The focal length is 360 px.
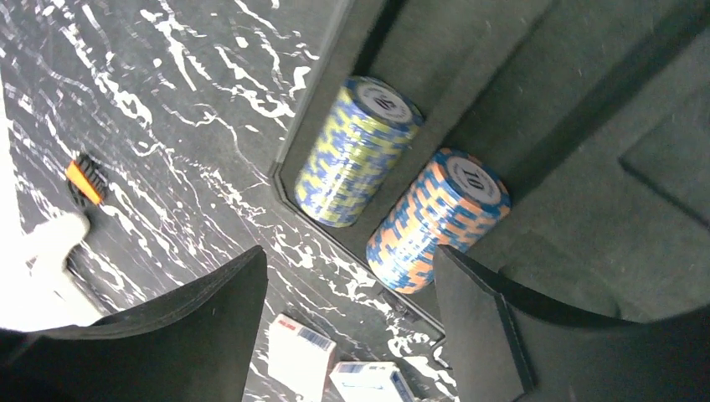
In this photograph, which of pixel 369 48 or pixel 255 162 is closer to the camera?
pixel 369 48

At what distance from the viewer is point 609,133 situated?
0.413 feet

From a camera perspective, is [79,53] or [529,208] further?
[79,53]

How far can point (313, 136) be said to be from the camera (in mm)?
185

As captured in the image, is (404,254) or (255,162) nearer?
(404,254)

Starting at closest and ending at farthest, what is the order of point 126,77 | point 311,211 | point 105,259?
point 311,211 → point 126,77 → point 105,259

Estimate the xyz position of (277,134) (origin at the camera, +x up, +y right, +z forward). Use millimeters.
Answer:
(50, -56, 261)

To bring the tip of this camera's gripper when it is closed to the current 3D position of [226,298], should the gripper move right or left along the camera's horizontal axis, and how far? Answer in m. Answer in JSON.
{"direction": "left", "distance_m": 0.033}

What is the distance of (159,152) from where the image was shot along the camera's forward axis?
0.33 m

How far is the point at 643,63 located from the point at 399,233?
11.2cm

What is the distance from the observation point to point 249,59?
0.791 ft

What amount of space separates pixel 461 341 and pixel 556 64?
0.11m

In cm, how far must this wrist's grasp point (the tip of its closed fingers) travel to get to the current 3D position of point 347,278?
15.6

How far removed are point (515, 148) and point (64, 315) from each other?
91.0 cm

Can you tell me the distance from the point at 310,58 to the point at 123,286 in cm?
47.2

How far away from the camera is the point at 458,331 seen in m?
0.11

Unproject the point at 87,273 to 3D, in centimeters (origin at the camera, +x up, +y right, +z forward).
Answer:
(-10.7, -41.8, 55.9)

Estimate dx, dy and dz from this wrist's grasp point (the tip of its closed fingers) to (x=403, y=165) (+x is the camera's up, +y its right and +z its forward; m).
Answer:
(0.037, 0.024, 0.019)

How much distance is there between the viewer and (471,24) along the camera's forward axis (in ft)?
0.49

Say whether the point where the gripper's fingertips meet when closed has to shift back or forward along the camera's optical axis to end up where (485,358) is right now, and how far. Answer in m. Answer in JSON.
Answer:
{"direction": "back", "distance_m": 0.059}

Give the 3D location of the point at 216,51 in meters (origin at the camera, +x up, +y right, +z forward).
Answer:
(0.106, -0.097, 0.250)

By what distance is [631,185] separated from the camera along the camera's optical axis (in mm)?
130

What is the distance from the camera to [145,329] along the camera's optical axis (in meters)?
0.07

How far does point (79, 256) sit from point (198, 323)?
599 millimetres

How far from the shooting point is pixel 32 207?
1.752ft

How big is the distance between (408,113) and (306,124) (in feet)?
0.17

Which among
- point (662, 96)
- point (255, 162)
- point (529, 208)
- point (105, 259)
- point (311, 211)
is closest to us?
point (662, 96)
